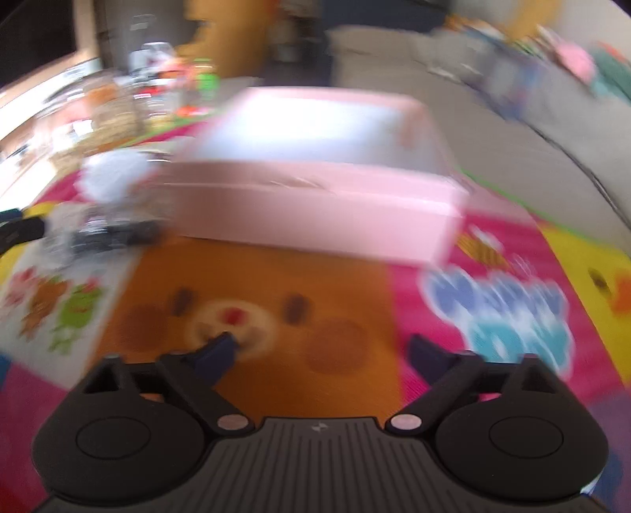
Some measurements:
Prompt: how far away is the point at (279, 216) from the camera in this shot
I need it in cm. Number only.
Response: 19.4

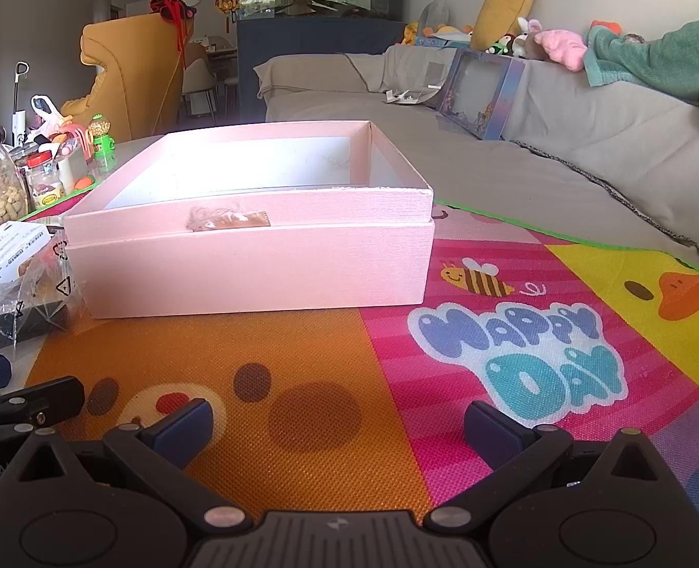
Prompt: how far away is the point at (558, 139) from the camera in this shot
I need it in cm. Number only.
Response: 85.0

